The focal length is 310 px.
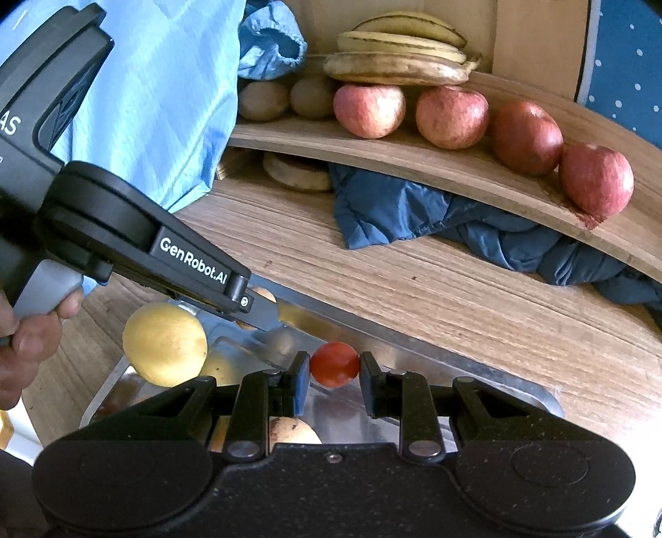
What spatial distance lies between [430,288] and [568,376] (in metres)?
0.13

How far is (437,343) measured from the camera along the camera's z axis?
207 millimetres

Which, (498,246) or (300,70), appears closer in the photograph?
(498,246)

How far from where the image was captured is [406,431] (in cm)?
6.3

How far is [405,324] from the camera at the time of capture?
22.0 centimetres

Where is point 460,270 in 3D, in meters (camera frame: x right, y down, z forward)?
(0.107, -0.012, 0.247)

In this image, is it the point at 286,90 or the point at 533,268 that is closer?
the point at 533,268

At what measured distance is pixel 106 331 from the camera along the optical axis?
0.23 metres

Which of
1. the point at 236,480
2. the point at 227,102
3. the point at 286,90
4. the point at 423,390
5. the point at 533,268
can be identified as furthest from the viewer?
the point at 286,90

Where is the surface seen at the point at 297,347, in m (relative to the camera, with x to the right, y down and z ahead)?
(-0.026, 0.044, 0.211)

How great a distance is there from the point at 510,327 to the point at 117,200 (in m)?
0.25

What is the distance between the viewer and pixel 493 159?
9.29 inches

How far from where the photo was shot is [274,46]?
0.26 metres

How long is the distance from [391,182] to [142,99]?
275 mm

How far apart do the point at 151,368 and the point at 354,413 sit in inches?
5.16

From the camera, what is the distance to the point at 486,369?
0.17 m

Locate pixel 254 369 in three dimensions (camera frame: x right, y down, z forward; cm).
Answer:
(-5.6, 5.9, 20.2)

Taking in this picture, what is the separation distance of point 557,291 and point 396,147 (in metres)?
0.20

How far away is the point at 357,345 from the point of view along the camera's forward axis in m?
0.20

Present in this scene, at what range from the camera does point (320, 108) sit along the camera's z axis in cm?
28.4

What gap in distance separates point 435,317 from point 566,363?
4.55 inches

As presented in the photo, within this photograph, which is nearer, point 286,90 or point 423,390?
point 423,390

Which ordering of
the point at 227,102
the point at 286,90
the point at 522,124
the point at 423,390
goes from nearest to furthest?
the point at 423,390 < the point at 522,124 < the point at 227,102 < the point at 286,90
